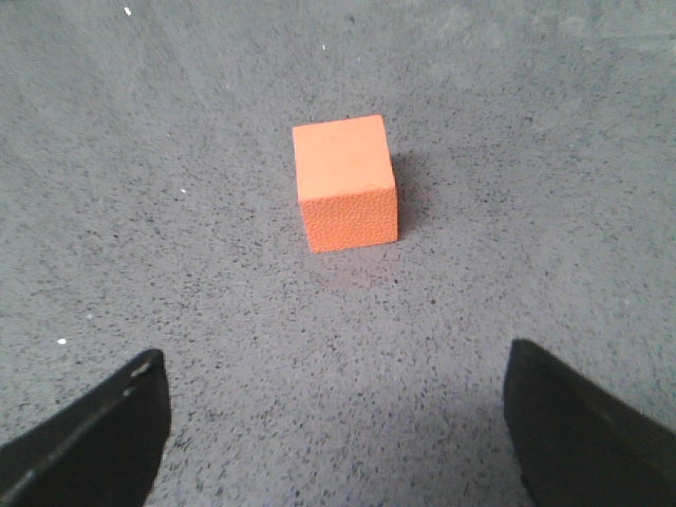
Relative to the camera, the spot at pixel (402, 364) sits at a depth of 0.306 m.
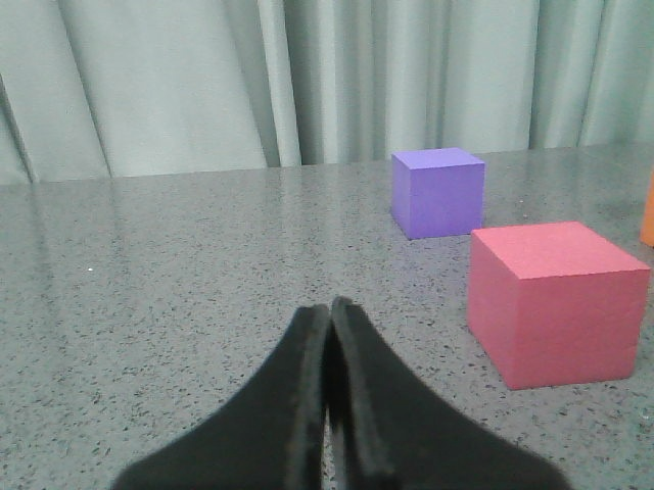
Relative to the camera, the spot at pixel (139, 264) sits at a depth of 0.390 m.
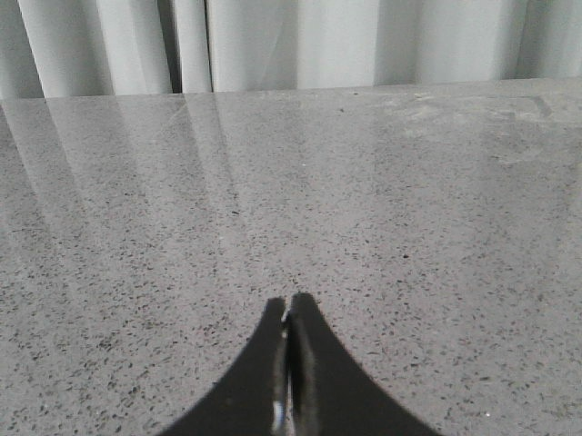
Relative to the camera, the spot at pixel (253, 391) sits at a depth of 0.072 m.
